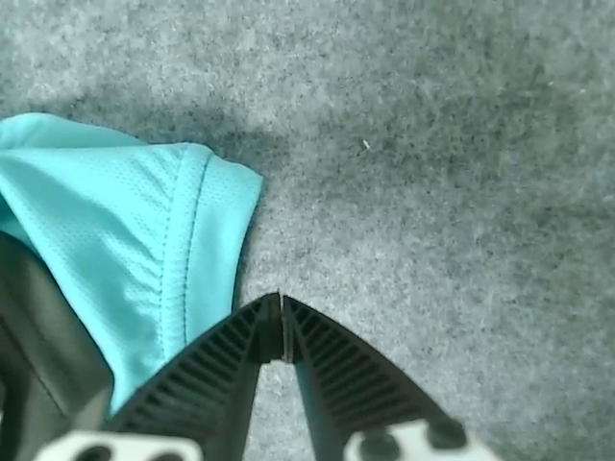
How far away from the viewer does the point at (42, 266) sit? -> 12.9 cm.
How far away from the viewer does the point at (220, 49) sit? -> 15.4 cm.
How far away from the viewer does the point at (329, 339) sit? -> 10.5 cm.
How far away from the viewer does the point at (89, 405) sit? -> 13.3 cm.
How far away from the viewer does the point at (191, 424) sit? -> 7.9 cm.
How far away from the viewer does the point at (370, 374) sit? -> 9.2 cm.
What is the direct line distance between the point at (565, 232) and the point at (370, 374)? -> 11.0 cm.
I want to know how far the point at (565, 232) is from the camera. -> 15.9 cm.
